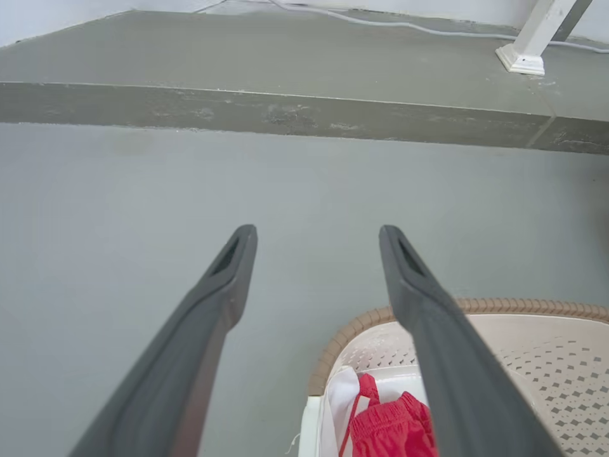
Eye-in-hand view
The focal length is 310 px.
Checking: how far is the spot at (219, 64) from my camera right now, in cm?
It's about 49.2 cm away.
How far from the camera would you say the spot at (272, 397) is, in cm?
The depth is 32.3 cm.
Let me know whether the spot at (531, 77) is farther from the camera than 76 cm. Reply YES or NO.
NO
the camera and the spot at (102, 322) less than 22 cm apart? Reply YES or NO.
NO
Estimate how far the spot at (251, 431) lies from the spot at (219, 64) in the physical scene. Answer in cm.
I'd say 50.8 cm.
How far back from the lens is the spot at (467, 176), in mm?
500 mm from the camera.
